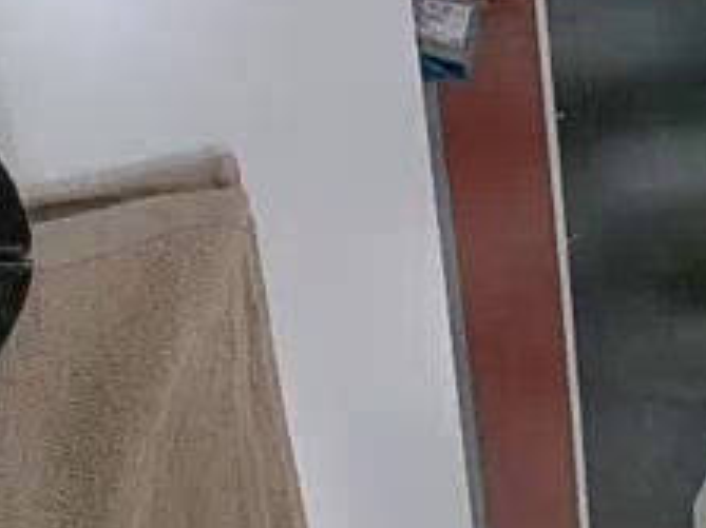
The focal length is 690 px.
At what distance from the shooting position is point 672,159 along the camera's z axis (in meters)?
4.509

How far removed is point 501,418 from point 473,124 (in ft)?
3.422

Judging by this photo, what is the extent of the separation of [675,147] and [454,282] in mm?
2948

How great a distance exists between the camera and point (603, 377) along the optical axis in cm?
341.4

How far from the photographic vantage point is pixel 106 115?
0.892 ft

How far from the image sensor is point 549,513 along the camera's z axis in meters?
2.893

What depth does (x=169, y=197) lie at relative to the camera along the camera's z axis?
27.5 cm

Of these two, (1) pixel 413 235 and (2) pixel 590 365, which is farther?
(2) pixel 590 365

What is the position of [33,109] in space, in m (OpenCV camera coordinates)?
(-0.122, -0.059, 0.247)

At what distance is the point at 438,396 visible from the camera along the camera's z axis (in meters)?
0.460

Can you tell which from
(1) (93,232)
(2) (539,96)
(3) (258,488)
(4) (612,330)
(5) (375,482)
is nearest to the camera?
(1) (93,232)

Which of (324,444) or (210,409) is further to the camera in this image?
(324,444)

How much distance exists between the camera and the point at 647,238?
403.8 centimetres

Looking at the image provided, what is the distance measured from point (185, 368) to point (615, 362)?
3599 millimetres

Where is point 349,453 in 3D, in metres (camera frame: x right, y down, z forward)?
(-0.003, 0.107, 0.391)

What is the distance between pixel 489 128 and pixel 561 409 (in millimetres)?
1271

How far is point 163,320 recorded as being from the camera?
268 millimetres

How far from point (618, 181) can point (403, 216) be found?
136.93 inches

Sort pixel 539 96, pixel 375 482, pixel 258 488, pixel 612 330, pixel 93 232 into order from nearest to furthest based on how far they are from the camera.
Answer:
pixel 93 232, pixel 258 488, pixel 375 482, pixel 539 96, pixel 612 330

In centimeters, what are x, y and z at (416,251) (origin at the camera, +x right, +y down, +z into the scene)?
(3.8, -0.8, 43.9)

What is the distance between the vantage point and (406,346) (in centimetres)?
43.2

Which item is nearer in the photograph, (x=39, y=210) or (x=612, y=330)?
(x=39, y=210)

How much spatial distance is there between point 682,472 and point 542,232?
2.597m
